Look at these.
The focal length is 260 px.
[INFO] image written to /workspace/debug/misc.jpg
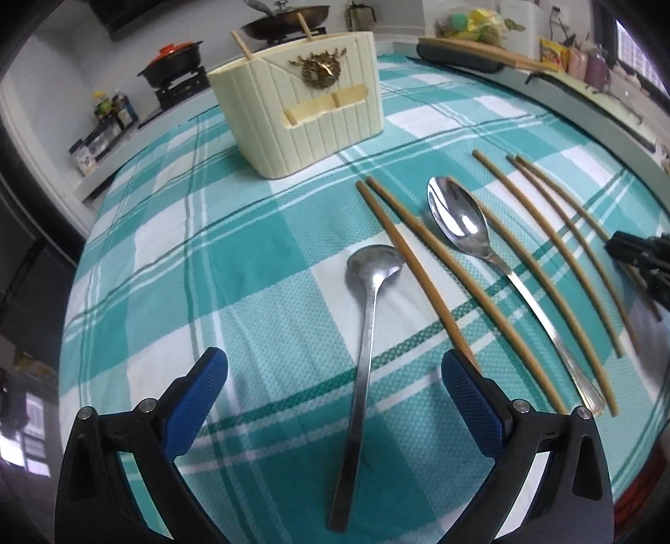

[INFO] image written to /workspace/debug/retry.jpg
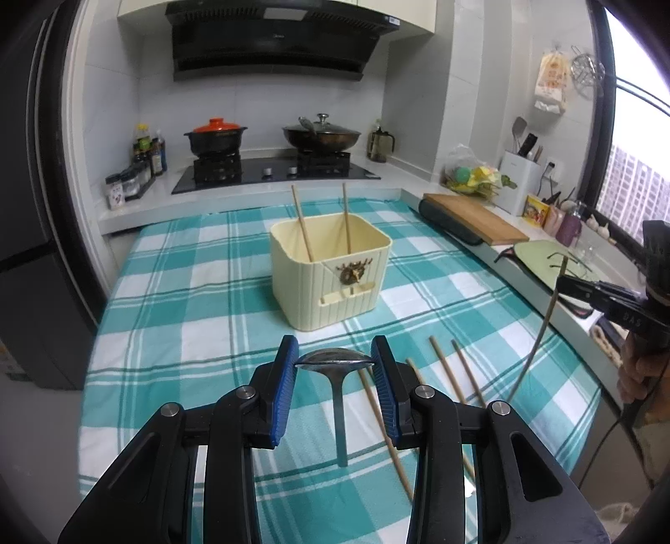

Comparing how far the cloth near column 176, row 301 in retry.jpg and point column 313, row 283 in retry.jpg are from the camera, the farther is the cloth near column 176, row 301 in retry.jpg.
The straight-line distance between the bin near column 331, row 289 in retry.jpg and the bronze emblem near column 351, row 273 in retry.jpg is 3.4 cm.
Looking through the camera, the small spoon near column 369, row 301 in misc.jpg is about 14.8 cm away.
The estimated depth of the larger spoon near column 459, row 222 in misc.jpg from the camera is 15.3 cm.
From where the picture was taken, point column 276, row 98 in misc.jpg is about 17.6 cm away.
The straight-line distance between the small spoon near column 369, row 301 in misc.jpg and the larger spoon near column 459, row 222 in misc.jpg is 8.0 cm.
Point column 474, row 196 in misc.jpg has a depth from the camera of 17.7 cm.
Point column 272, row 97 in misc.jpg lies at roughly 17.3 cm from the camera.
